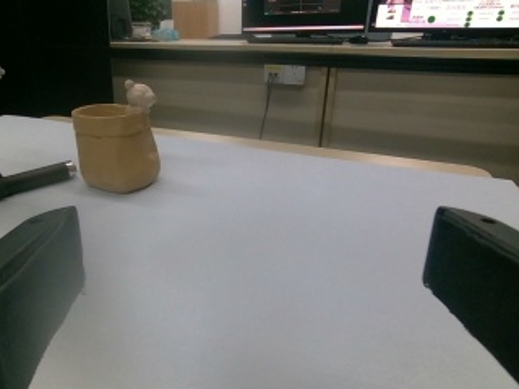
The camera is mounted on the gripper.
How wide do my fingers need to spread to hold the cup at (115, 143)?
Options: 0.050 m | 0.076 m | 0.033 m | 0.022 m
0.076 m
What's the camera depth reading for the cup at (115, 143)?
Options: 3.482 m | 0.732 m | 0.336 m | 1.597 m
0.336 m
